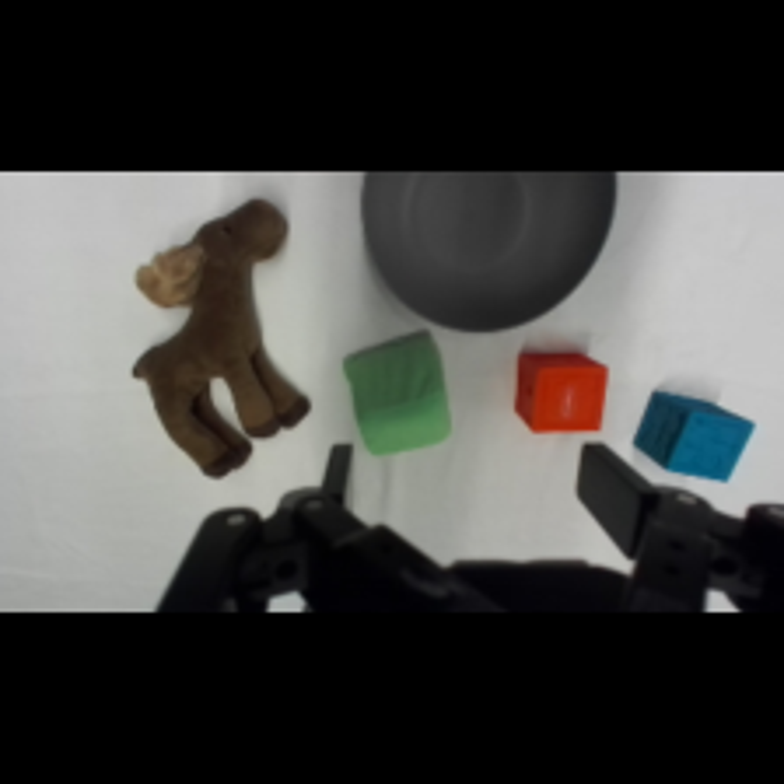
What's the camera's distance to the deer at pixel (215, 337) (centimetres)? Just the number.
32.8

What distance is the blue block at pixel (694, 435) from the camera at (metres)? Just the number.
0.346

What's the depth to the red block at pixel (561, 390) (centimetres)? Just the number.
33.6

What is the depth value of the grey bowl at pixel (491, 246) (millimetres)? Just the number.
346

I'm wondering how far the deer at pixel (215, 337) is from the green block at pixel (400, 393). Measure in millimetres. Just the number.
152

